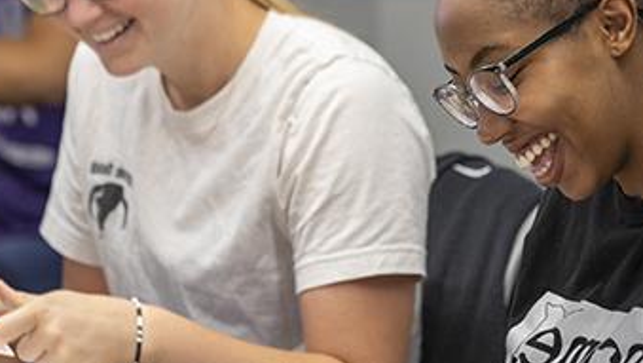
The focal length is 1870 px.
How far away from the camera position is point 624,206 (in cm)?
173

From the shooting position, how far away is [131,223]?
94.3 inches

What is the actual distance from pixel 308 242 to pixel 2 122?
5.77 ft

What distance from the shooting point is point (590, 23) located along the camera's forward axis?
5.40 ft

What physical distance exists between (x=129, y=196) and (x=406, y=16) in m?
2.53

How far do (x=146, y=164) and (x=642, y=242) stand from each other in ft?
2.87

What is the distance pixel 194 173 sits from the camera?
7.62 feet

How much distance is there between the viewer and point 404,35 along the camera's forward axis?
15.8 feet

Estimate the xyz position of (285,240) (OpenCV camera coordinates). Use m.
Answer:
(-0.04, 0.07, 2.27)

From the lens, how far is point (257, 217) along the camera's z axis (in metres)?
2.25

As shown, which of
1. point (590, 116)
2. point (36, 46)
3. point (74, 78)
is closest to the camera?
point (590, 116)

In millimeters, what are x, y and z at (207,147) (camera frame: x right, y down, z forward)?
(-141, -42, 2318)

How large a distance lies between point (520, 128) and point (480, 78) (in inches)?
2.3

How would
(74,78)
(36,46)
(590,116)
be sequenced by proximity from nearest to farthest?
(590,116)
(74,78)
(36,46)

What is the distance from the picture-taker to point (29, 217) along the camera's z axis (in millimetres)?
3729

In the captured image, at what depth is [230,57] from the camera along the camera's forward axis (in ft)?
7.59

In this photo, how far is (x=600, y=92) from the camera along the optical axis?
1.65 meters

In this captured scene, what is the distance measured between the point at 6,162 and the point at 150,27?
157 cm

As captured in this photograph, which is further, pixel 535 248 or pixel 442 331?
pixel 442 331

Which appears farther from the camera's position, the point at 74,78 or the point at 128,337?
the point at 74,78

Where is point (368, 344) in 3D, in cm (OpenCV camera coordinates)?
(5, 19, 212)

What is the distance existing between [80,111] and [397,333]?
24.8 inches

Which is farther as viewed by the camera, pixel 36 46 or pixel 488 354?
pixel 36 46
